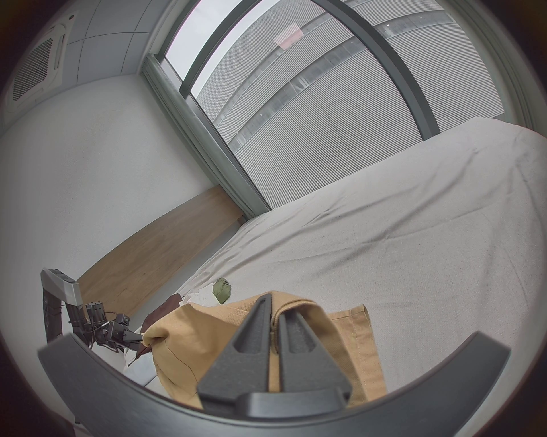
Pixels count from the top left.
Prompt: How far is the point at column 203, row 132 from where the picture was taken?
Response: approximately 112.9 cm

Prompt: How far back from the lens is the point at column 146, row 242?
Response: approximately 81.2 cm

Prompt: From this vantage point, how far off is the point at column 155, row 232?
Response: approximately 88.0 cm

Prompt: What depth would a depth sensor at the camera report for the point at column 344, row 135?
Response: approximately 83.0 cm

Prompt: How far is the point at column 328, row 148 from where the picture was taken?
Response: approximately 91.9 cm

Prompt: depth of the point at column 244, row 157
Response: approximately 126.9 cm

